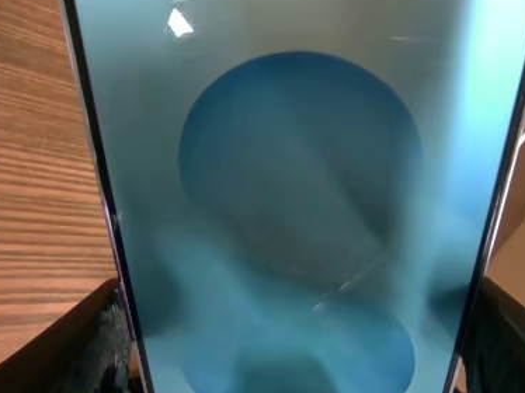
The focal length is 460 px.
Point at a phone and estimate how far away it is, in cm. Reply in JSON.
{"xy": [306, 27], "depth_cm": 6.8}
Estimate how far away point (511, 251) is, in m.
0.790
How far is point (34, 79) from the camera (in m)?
0.231
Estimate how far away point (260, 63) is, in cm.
7.1
